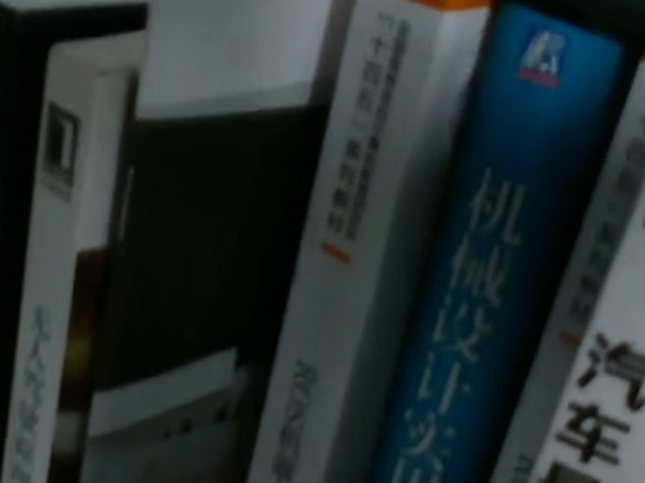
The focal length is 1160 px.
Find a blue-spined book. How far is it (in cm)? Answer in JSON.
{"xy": [547, 91], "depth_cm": 16.9}
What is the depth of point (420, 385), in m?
0.198
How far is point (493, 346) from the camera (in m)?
0.187
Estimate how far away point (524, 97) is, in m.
0.171
